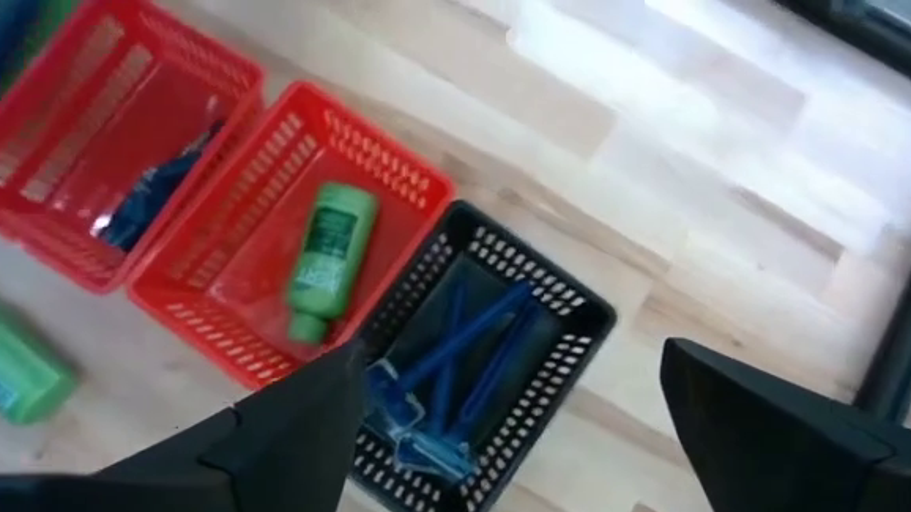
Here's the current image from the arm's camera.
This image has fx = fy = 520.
I'm trying to figure out which is farther from the gripper's fingertips, the black basket at 468,246 or the red basket at 131,84. Which is it?
Answer: The red basket.
I need the red basket at 131,84 at the green bottle at 342,219. Do I move it left or right in the picture?
Answer: Right.
The green bottle at 342,219 is the goal: which vertical direction on screen gets the red basket at 131,84 there?
Answer: Down.
